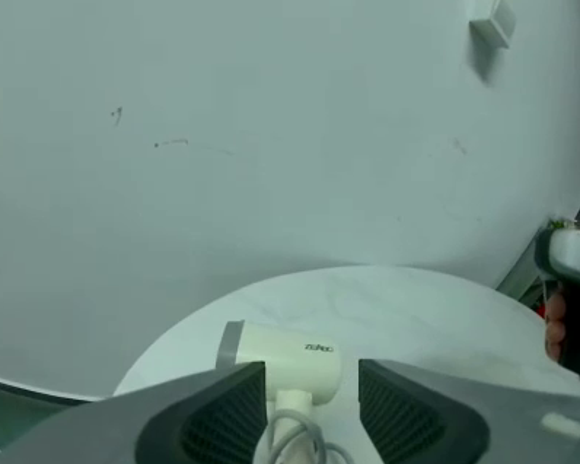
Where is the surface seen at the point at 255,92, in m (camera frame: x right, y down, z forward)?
(-0.045, -0.175, 0.255)

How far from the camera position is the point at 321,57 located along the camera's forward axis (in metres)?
0.25

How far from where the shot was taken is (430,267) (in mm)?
537

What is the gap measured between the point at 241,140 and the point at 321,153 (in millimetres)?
116

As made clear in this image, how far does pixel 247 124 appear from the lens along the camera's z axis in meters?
0.27

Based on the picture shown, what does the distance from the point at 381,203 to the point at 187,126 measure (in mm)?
338

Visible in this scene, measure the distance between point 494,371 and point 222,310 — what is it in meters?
0.53

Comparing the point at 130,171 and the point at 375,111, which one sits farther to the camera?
the point at 375,111

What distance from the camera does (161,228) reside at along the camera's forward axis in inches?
12.00

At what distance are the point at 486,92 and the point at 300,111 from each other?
40.0 centimetres

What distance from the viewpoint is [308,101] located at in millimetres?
275

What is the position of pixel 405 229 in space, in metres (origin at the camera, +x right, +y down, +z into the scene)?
(0.251, -0.008, 0.441)

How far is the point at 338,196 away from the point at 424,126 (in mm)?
201

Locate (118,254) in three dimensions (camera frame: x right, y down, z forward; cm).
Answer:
(-27.0, 3.1, 30.2)

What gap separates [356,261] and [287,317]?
0.20 metres

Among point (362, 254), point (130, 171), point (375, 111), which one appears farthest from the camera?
point (362, 254)

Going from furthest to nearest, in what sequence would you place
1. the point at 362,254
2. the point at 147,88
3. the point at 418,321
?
1. the point at 362,254
2. the point at 418,321
3. the point at 147,88

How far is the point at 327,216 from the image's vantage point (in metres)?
0.37

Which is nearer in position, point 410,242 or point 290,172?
point 290,172

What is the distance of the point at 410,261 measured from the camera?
49.9 cm

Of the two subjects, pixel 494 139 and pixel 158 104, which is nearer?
pixel 158 104

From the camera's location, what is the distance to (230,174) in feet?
0.98

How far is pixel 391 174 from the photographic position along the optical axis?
0.36 metres
